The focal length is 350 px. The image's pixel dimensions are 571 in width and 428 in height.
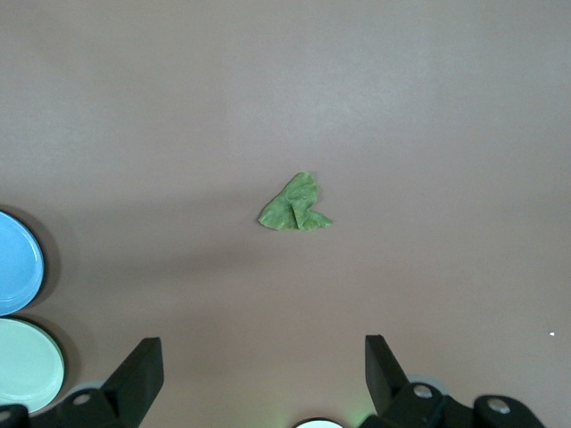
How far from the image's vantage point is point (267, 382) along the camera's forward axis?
0.678m

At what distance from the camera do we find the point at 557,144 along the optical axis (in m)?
0.594

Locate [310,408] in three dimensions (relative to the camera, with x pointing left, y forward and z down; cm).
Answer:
(-4.5, 69.3, 39.1)

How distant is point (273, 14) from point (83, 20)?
299 mm

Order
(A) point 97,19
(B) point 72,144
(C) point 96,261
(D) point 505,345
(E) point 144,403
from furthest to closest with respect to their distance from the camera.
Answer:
(D) point 505,345 > (C) point 96,261 > (B) point 72,144 > (A) point 97,19 > (E) point 144,403

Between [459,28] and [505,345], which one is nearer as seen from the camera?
[459,28]

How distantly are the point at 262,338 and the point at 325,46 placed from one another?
52.8cm

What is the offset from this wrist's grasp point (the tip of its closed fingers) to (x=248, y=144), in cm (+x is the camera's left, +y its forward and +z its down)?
(5.5, 41.9, -17.9)

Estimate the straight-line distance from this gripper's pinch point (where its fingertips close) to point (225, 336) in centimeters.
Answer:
53.1

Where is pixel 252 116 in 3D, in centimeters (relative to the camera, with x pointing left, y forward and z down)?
(5.9, 57.4, -16.5)

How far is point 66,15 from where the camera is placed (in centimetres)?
53.6

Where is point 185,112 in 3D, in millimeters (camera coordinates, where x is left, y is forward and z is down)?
(170, 570, -170)

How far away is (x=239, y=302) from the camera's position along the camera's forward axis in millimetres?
642

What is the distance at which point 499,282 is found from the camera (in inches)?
25.40

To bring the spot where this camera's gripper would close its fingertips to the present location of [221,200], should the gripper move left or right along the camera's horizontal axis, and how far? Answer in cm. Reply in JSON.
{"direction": "left", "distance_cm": 10.4}

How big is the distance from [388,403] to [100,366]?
71.4cm

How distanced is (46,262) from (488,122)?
2.673 feet

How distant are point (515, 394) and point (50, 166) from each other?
984 millimetres

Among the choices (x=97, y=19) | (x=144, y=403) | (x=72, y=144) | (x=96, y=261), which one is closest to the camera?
(x=144, y=403)

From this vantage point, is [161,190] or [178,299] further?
[178,299]

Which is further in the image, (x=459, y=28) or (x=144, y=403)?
(x=459, y=28)

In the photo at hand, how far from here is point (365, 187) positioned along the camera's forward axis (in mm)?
603

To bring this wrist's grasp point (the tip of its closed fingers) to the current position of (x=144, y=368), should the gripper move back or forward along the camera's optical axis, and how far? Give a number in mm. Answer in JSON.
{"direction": "back", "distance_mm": 33}

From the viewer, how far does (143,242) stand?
2.014ft

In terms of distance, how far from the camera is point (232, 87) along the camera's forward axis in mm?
563

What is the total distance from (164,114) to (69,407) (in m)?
0.539

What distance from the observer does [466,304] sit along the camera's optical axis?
0.653 m
